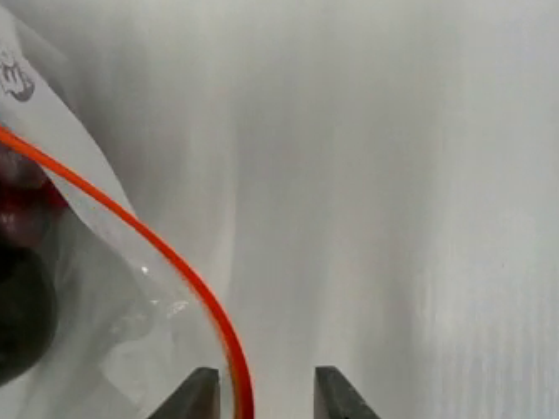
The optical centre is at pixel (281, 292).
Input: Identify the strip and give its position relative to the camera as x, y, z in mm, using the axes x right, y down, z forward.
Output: (-28, 1, 239)
